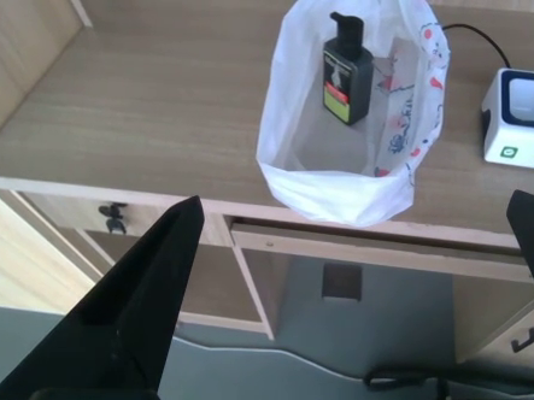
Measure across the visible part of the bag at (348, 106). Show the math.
True size ≈ 18.3 cm
Endpoints: (266, 94), (441, 121)
Size in pixels = sqrt((441 - 266)^2 + (121 - 94)^2) = 177 px
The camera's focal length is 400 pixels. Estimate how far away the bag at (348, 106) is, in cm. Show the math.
Distance = focal length * true size / size in pixels = 400 * 18.3 / 177 = 41.4 cm
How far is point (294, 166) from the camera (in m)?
0.457
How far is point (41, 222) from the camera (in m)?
0.605
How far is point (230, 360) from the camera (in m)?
1.036
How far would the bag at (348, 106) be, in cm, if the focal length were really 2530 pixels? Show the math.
Distance = focal length * true size / size in pixels = 2530 * 18.3 / 177 = 261.6 cm
